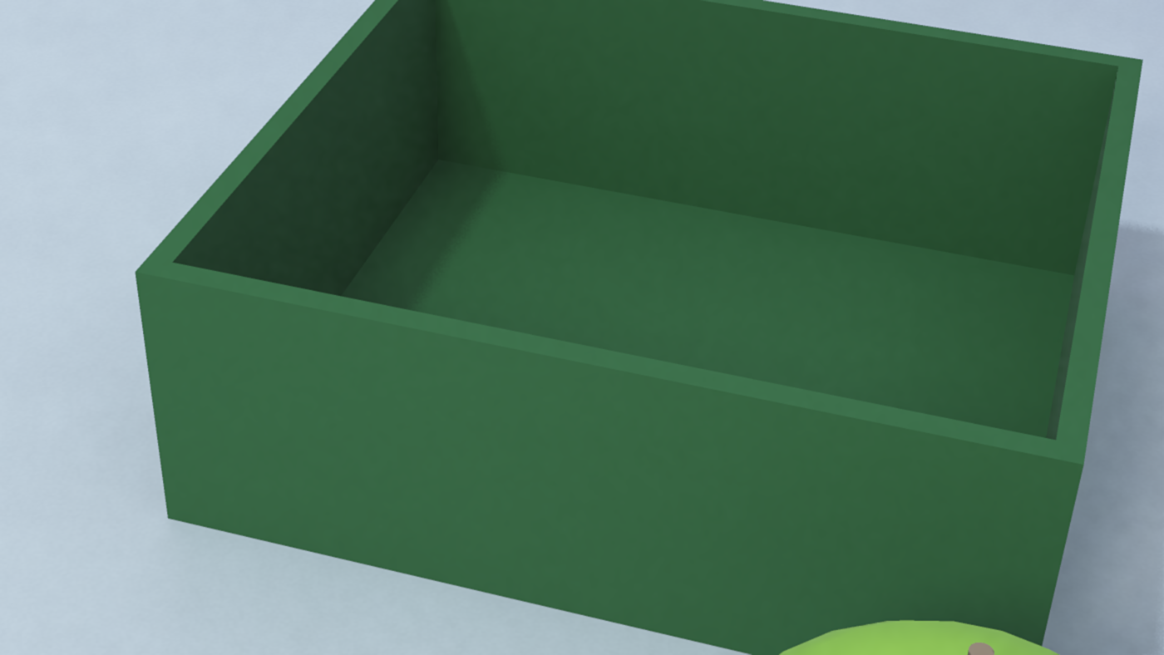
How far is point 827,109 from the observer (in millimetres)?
353

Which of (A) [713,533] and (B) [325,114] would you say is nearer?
(A) [713,533]

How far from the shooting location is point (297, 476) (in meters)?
0.29

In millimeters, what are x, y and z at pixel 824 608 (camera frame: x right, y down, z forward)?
(34, 39, 271)

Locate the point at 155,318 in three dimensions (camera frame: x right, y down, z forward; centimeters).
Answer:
(-6.1, -0.1, 27.8)

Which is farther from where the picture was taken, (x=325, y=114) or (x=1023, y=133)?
(x=1023, y=133)

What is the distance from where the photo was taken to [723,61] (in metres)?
0.35

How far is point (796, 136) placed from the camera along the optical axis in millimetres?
358

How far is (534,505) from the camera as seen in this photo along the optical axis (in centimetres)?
27.7

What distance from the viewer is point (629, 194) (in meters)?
0.38

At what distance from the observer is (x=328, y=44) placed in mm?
429

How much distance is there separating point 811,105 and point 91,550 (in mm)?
150

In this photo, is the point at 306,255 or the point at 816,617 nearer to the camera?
the point at 816,617

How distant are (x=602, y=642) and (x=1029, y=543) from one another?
0.07 m

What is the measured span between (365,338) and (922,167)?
0.425ft

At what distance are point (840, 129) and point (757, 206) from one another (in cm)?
2.4

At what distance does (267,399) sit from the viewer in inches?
11.04
